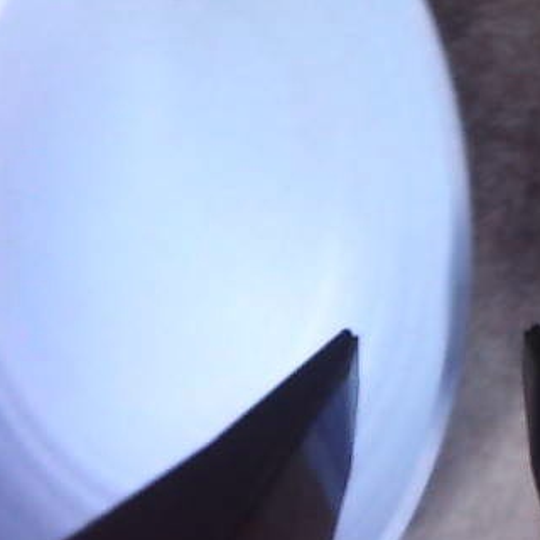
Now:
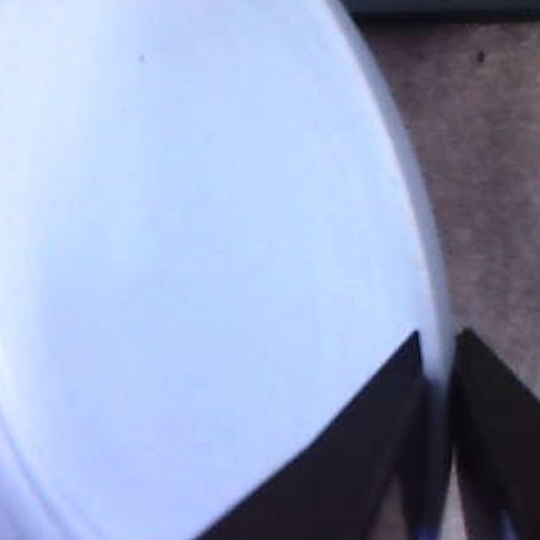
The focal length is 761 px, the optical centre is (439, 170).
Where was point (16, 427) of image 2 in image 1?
out of view
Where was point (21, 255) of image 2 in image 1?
out of view
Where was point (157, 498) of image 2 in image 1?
out of view
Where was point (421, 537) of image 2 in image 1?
on the gripper
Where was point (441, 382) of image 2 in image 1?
on the gripper
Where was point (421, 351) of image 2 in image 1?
on the gripper
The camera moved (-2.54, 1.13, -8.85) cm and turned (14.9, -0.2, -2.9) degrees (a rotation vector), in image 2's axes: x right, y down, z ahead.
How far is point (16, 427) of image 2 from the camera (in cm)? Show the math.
Match in image 1: out of view, so can't triangulate
Estimated depth: about 21.2 cm
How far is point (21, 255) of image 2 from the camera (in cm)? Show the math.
Match in image 1: out of view, so can't triangulate
Estimated depth: about 20.8 cm
